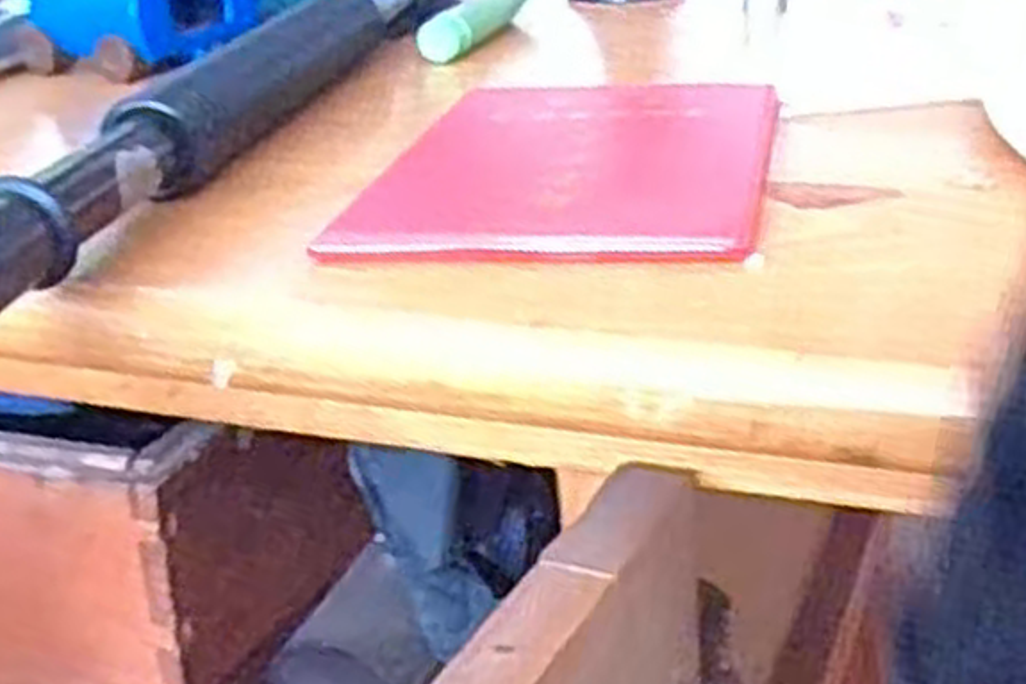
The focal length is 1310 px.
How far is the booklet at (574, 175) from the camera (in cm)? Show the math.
Endpoints: (313, 240), (758, 237)
Real size ≈ 15.0 cm
Size in pixels = sqrt((758 - 313)^2 + (240 - 237)^2) = 445 px
Distance from the camera = focal length * real size / size in pixels = 1310 * 15.0 / 445 = 44.2 cm
